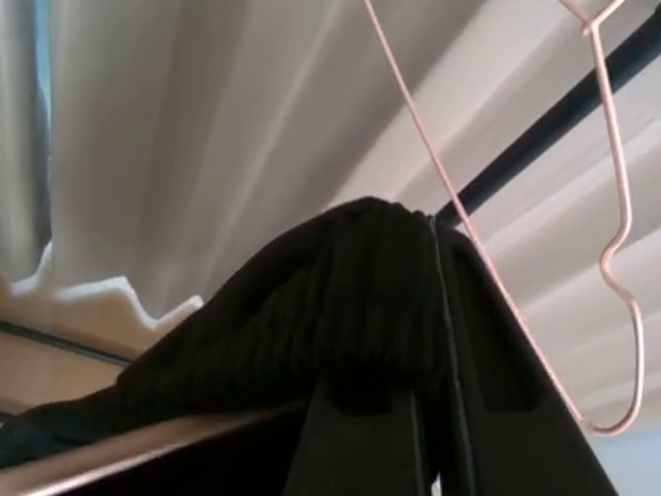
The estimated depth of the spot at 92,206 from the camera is 37.0 in.
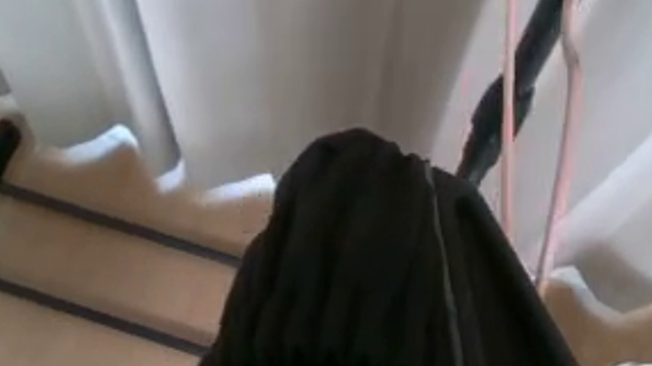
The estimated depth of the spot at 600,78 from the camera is 32.6 in.
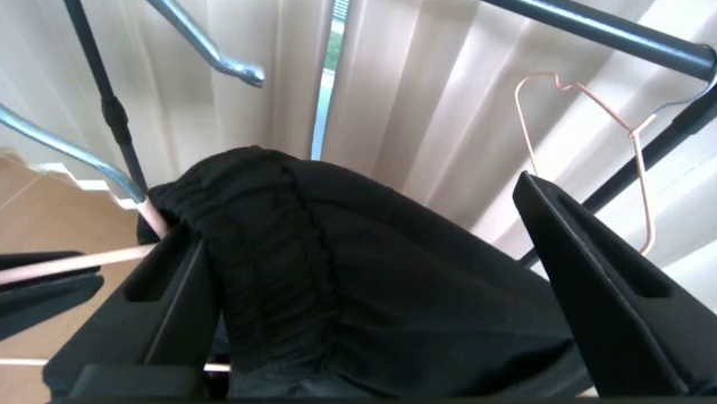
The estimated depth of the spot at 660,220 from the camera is 27.4 in.
